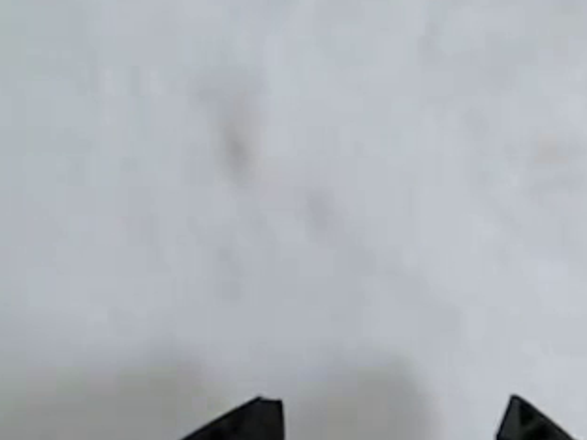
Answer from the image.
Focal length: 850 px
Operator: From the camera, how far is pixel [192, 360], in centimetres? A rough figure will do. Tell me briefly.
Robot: Pixel [192, 360] is at a depth of 16 cm.
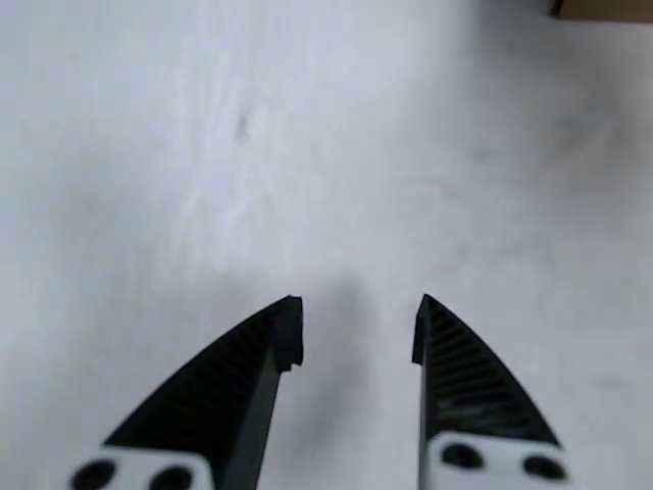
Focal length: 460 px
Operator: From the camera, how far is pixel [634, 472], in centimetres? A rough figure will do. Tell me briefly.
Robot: Pixel [634, 472] is at a depth of 13 cm.
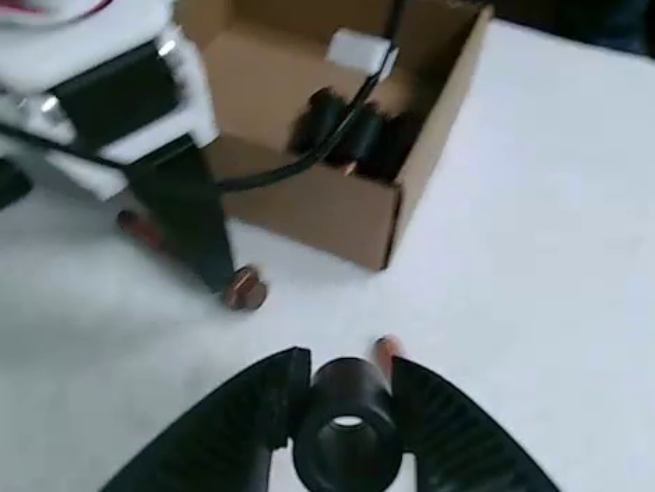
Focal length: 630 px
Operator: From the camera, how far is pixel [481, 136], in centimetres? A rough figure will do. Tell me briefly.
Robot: Pixel [481, 136] is at a depth of 36 cm.
